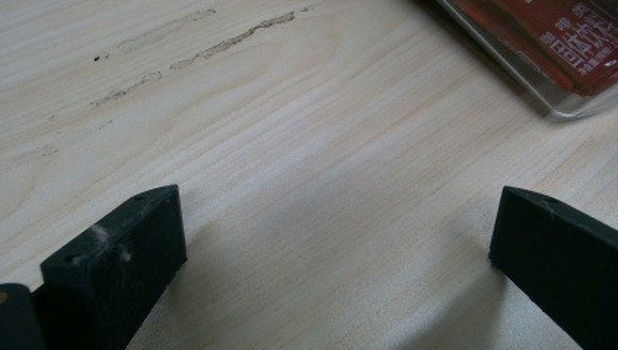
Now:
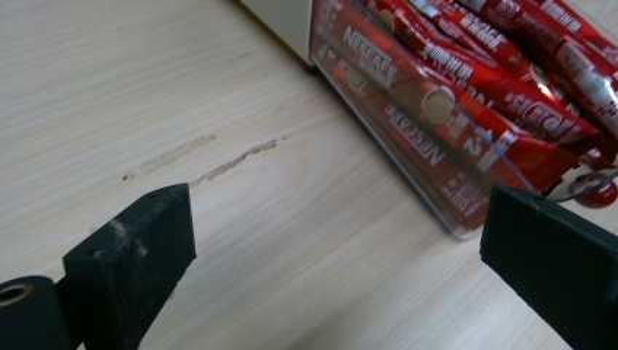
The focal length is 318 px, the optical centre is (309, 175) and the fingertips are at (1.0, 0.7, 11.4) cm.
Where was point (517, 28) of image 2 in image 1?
out of view
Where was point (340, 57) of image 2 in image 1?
out of view
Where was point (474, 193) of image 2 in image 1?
[602, 32]
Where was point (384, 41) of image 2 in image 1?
out of view
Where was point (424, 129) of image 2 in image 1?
out of view
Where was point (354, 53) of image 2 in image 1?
out of view
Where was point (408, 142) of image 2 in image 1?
out of view
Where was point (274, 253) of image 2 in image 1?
[293, 142]
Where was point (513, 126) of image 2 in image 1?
out of view
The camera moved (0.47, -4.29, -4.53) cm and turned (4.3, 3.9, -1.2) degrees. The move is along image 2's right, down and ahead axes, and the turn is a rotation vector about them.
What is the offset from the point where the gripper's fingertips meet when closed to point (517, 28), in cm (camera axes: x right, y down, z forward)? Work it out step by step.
In image 1: out of view, so can't triangulate
Estimated depth ≈ 16.0 cm
Right of the camera ≈ 10.6 cm
Down from the camera ≈ -7.5 cm
From the fingertips = (right, down, depth) - fingertips = (10.6, -7.5, 16.0) - (1.0, 0.7, 11.4) = (9.6, -8.2, 4.6) cm
Between the fingers? no
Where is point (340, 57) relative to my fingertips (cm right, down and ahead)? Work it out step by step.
In image 1: out of view, so can't triangulate
Estimated depth ≈ 17.8 cm
Right of the camera = (x - centre x) * depth / focal length = (340 - 309) * 17.8 / 318 = 1.7 cm
Down from the camera = (y - centre y) * depth / focal length = (57 - 175) * 17.8 / 318 = -6.6 cm
From the fingertips = (right, down, depth) - fingertips = (1.7, -6.6, 17.8) - (1.0, 0.7, 11.4) = (0.7, -7.3, 6.4) cm
Between the fingers? no
